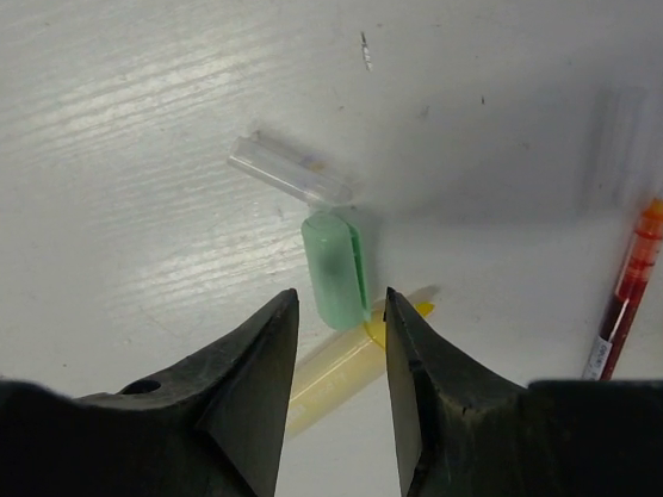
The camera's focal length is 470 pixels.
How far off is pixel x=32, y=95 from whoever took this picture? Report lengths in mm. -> It's about 172 mm away.
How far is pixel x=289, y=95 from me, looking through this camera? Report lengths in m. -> About 0.161 m from the camera.
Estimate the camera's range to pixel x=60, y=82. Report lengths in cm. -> Estimated at 16.9 cm.
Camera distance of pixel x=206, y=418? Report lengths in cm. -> I'd estimate 6.8 cm.
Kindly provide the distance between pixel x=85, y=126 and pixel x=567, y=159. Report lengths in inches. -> roughly 6.8 in
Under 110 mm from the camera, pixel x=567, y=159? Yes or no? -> no
